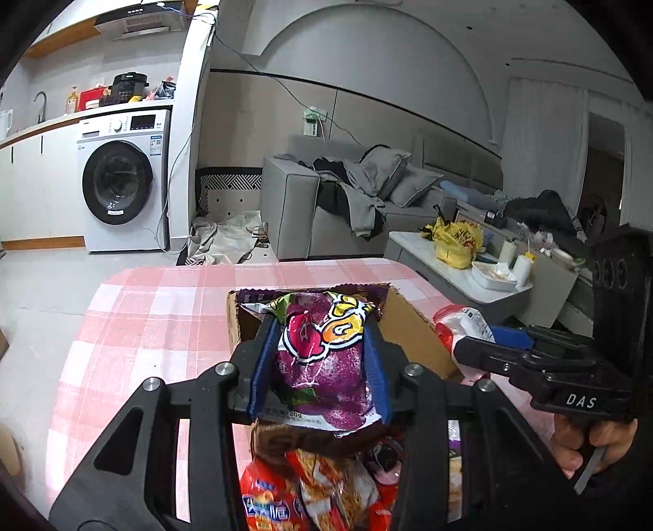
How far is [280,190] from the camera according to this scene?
160.8cm

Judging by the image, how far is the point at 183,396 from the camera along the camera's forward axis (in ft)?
0.207

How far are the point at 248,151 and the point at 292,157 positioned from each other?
1.604ft

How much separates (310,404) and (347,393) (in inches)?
0.65

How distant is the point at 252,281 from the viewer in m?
0.534

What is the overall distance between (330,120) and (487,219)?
6.198 feet

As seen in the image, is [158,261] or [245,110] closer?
[158,261]

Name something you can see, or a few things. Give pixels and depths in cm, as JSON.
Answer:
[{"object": "purple snack bag", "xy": [323, 360], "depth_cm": 10.0}, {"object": "washing machine", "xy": [118, 181], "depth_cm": 137.5}]

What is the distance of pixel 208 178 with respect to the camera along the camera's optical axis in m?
2.277

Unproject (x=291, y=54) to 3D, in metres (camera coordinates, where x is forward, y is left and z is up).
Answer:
(2.030, 0.296, 2.139)

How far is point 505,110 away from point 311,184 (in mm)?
4515

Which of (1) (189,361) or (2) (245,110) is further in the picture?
(2) (245,110)

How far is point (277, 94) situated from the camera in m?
2.190

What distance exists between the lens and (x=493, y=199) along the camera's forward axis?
9.463 feet

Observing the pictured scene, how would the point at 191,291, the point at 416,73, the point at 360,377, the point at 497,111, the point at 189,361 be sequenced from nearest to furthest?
1. the point at 360,377
2. the point at 189,361
3. the point at 191,291
4. the point at 416,73
5. the point at 497,111

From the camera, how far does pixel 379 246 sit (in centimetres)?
190.2

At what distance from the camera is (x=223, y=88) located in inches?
77.78

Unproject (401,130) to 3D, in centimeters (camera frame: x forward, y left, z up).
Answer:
(276.6, -103.9, 157.0)
